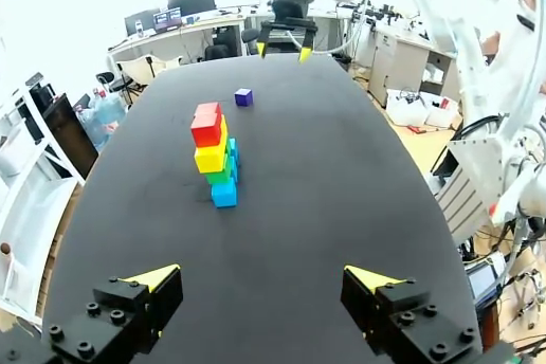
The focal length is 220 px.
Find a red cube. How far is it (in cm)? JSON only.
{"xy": [204, 127], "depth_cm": 25.2}
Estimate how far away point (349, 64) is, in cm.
218.5
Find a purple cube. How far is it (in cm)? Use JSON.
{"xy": [242, 95], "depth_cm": 47.7}
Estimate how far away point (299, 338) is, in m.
0.201
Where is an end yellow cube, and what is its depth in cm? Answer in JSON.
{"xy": [210, 159], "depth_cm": 26.7}
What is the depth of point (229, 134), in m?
0.432
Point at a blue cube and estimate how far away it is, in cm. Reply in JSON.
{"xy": [223, 193], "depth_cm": 30.1}
